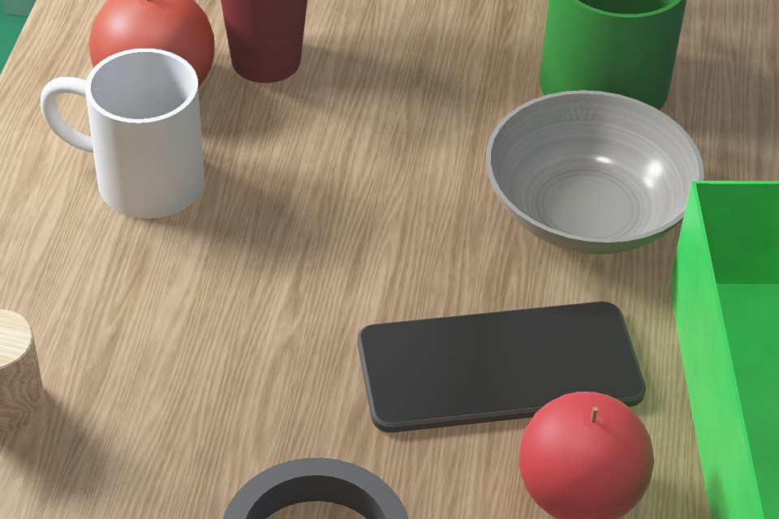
Query: With the gripper opened to 8 inches, will the bowl fit between the fingers? Write 1 for yes and 0 for no.
Result: 1
Query: How far does the phone extend at its longest, in inches? Round it.
Result: 6
